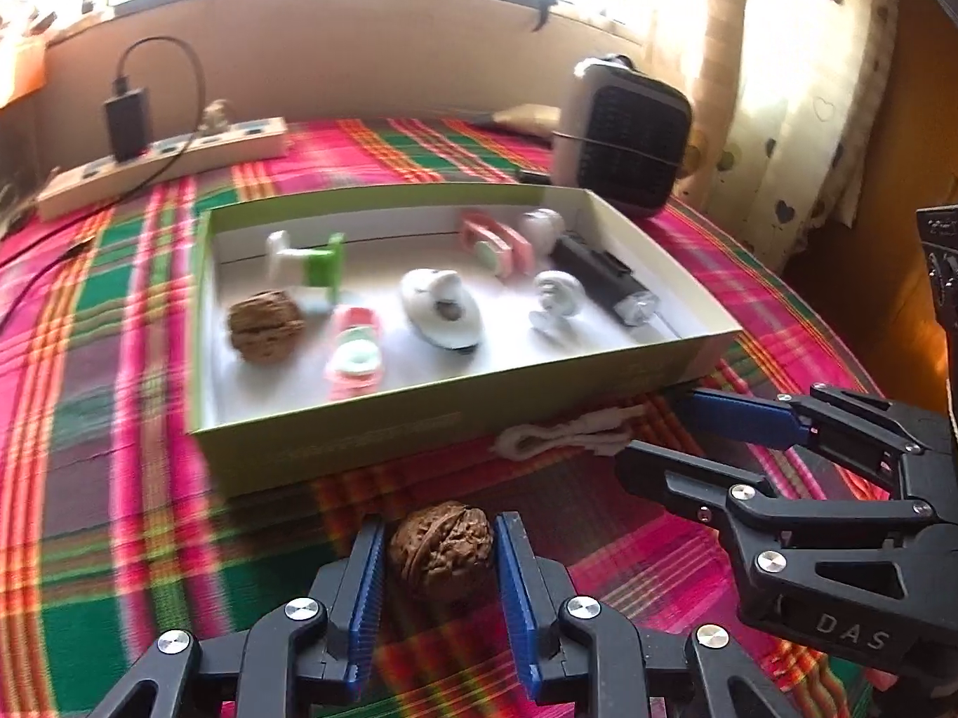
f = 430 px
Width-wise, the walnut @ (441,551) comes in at 0.028 m.
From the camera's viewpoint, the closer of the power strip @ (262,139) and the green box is the green box.
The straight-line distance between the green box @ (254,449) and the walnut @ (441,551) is 0.058 m.
